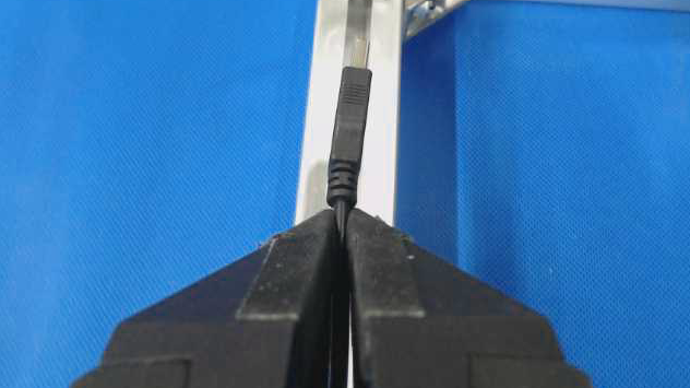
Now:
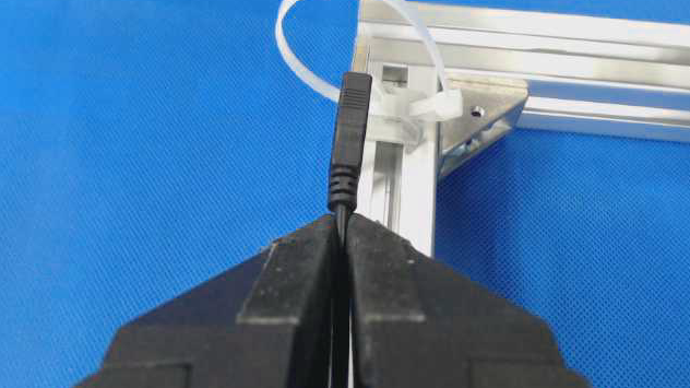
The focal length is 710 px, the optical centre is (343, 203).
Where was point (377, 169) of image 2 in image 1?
[349, 28]
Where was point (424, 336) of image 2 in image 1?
on the gripper
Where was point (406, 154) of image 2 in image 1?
[375, 12]
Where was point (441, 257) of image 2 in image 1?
[409, 110]
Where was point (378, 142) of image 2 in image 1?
out of view
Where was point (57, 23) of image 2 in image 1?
out of view
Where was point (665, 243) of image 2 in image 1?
[614, 95]
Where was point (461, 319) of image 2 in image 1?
on the gripper
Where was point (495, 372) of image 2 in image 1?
on the gripper
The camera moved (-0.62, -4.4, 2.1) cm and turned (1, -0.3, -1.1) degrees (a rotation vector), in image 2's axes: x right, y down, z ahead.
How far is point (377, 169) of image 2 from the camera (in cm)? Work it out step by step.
Match in image 1: (349, 28)
Lens distortion: small
Corrected for the turn = (349, 28) rotated by (-1, 0.3, 1.1) degrees = (356, 41)
Disparity in y = 41 - 169 = -128 px
Pixels from centre = 41 - 203 = -162 px
Depth = (focal length · move down - pixels from centre · move ahead) / disparity = (710 · (-4.4) - (-162) · 2.1) / (-128) = (-3124 - (-340.2)) / (-128) = -2783.8 / (-128) = 21.7 cm
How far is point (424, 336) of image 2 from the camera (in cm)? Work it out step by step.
Match in image 1: it moves with the camera, so can't triangulate
Depth ≈ 9.1 cm
